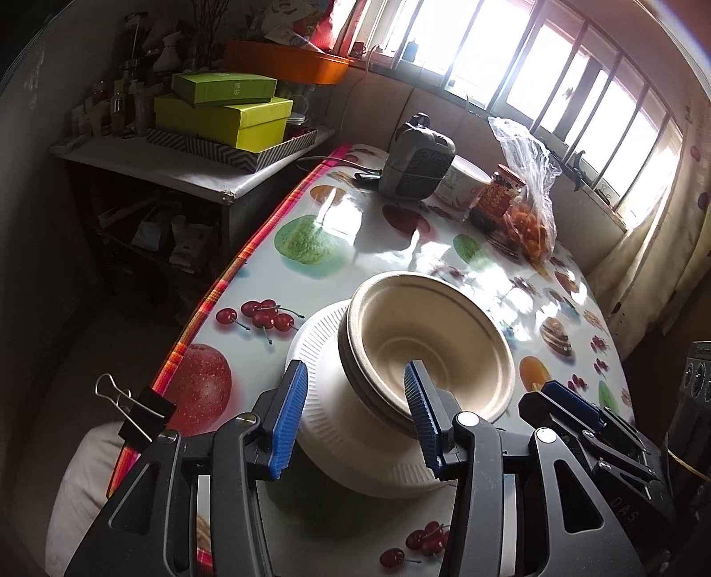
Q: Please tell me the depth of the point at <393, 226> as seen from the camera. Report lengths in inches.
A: About 15.3 inches.
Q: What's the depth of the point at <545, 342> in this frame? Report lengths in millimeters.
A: About 333 millimeters.
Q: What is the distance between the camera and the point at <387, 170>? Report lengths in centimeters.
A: About 40.1 centimeters.
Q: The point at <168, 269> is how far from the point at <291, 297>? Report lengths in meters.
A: About 0.484 meters.
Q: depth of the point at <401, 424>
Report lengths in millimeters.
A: About 131 millimeters.
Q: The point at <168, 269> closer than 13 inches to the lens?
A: Nope.
